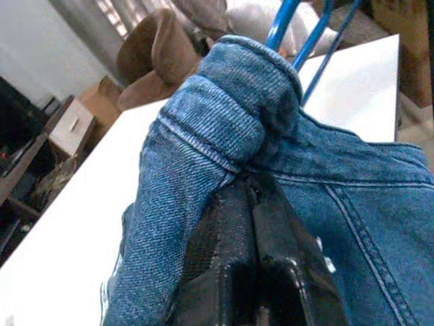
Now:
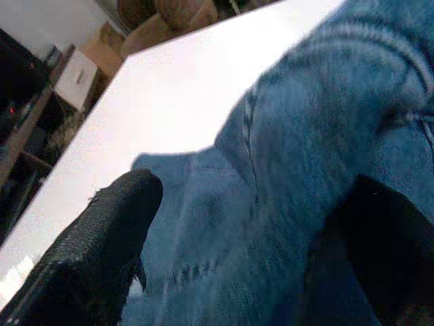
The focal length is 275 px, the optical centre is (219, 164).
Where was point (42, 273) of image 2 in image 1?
on the gripper
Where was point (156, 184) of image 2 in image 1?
on the gripper
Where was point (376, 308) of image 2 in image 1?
on the gripper
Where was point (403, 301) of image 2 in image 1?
on the gripper
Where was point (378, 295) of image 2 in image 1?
on the gripper
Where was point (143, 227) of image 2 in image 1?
on the gripper
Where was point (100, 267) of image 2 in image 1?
on the gripper
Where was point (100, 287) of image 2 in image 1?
on the gripper
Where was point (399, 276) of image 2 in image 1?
on the gripper
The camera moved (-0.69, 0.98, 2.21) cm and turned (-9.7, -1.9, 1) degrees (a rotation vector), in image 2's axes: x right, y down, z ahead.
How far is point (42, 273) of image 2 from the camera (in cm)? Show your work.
In image 1: it moves with the camera, so can't triangulate
Depth ≈ 5.5 cm
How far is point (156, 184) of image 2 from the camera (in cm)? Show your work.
In image 1: it moves with the camera, so can't triangulate
Depth ≈ 10.0 cm
